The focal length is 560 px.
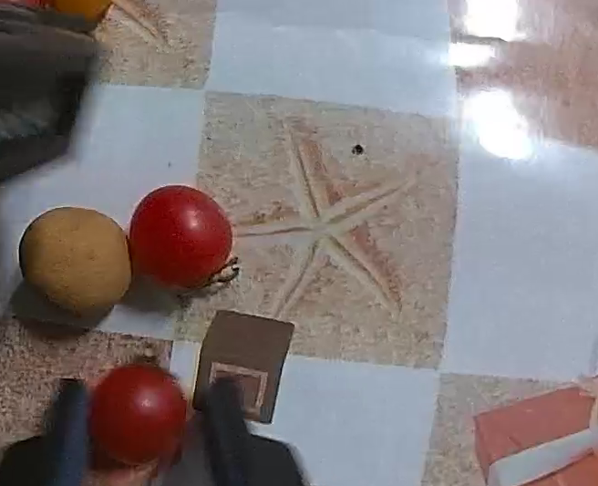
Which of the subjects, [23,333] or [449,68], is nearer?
[23,333]

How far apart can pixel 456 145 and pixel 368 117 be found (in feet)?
0.080

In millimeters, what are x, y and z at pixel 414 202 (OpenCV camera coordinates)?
(29, -10, 139)

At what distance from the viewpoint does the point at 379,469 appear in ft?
0.425

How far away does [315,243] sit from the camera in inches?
5.34

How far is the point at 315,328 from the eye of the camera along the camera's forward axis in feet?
0.436

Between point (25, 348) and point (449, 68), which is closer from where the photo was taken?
point (25, 348)

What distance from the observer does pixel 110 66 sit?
0.452 ft

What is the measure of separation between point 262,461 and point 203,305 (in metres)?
0.048

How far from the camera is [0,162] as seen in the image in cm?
5.6

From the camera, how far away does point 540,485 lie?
133mm

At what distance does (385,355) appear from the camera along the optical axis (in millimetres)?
134

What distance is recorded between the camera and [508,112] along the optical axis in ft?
0.479

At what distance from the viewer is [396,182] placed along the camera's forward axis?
0.458ft

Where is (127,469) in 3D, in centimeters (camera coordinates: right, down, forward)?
(-3.9, 5.5, 12.4)

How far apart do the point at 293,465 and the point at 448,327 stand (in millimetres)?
59

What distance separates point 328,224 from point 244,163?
0.025 m

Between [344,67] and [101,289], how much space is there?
0.274 feet

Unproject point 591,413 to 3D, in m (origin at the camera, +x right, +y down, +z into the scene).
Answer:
(0.085, 0.045, 0.137)

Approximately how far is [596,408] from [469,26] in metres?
0.111
